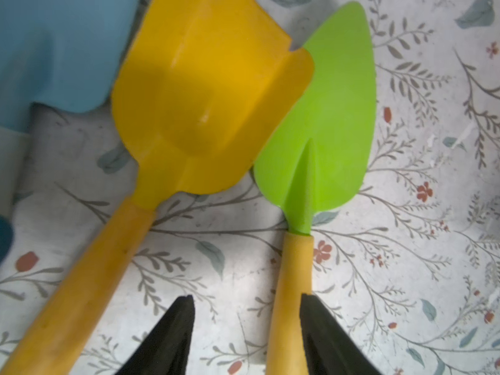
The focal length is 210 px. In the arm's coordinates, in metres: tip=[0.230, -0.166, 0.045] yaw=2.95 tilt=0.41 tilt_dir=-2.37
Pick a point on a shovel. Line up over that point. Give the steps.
Shovel: pixel (312, 162)
Going straight down, the gripper lands at: (231, 270)
Error right in the picture: about 0.046 m
Error up in the picture: about 0.060 m
Picture right, in the arm's axes = (cos(yaw), sin(yaw)) = (cos(2.95), sin(2.95)) = (-0.982, 0.190)
Picture up, in the arm's axes = (-sin(yaw), cos(yaw)) = (-0.190, -0.982)
Move = error right * picture right + error up * picture up = 0.046 * (-0.982, 0.190) + 0.060 * (-0.190, -0.982) = (-0.057, -0.050) m
Target = tip + move = (0.230, -0.166) + (-0.057, -0.050) = (0.173, -0.216) m
Distance to move = sqrt((-0.057)^2 + (-0.050)^2) = 0.076 m
Lined up already (within 0.02 m)? 0.076 >= 0.02, so no
